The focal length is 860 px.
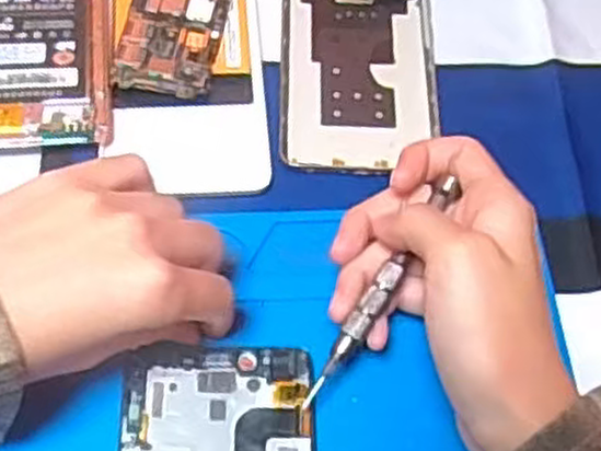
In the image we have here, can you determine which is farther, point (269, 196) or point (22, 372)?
point (269, 196)

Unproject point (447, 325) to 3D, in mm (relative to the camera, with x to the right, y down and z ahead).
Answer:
(48, 33, 281)

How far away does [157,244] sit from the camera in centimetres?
28.1

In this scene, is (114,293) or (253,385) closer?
(114,293)

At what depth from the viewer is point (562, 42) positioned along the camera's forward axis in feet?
1.441

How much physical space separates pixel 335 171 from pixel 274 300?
7.0cm

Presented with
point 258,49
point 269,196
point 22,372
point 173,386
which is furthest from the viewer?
point 258,49

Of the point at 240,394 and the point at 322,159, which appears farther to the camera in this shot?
the point at 322,159

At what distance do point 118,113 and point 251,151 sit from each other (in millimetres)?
66

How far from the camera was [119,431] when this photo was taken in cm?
32.0

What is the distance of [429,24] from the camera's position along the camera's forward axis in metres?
0.441

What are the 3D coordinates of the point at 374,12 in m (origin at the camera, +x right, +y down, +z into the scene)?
(0.038, -0.109, 0.444)

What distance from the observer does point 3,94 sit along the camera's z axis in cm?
38.3

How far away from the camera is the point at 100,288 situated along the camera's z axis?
0.263m

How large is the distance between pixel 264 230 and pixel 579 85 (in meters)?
0.175

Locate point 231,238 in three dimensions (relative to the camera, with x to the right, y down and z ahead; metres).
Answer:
(-0.030, 0.005, 0.369)

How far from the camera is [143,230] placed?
0.277m

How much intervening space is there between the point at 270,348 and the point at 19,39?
193mm

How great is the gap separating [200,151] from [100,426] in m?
0.134

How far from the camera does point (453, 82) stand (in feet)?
1.416

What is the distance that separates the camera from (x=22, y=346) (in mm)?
258

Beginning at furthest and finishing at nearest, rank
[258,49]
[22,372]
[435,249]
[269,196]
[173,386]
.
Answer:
[258,49] > [269,196] > [173,386] > [435,249] > [22,372]

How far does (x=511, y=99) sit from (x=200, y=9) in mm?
159
